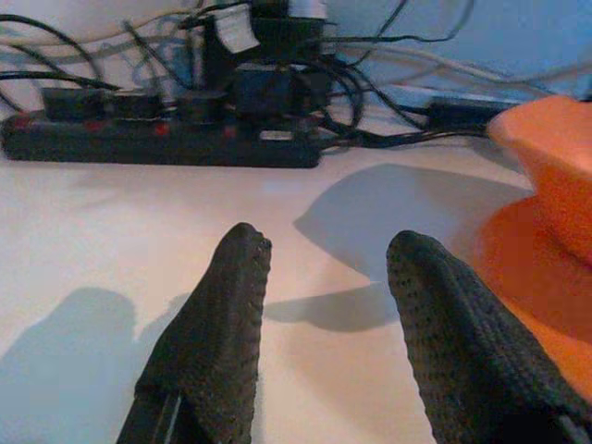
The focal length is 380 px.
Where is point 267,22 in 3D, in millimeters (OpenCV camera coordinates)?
(-40, -238, 443)

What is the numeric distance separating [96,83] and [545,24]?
1.580 feet

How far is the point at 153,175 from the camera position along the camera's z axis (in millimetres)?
292

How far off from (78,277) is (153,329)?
58mm

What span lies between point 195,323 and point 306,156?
256 millimetres

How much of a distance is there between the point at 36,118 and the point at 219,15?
22.4 cm

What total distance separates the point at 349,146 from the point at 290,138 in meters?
0.082

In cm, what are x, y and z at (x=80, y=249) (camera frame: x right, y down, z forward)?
(-11.9, 1.5, 20.1)

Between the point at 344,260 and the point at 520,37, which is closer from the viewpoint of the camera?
the point at 344,260

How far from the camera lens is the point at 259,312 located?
0.083m

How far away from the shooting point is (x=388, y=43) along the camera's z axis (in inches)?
19.31

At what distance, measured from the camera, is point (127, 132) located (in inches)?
11.47

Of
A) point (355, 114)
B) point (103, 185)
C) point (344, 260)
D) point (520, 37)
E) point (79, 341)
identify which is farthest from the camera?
point (520, 37)

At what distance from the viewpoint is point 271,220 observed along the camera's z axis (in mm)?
237

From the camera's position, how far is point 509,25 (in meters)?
0.430

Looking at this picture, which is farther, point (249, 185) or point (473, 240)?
point (249, 185)

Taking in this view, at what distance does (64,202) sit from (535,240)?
0.289m

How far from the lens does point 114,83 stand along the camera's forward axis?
48.0 centimetres

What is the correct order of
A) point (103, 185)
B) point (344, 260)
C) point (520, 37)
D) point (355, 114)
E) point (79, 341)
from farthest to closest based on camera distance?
point (520, 37), point (355, 114), point (103, 185), point (344, 260), point (79, 341)

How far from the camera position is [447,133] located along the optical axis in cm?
40.2

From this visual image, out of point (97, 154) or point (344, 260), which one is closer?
point (344, 260)

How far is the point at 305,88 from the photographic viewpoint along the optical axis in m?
0.381

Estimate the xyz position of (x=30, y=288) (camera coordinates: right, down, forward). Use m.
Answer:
(-0.127, 0.031, 0.174)
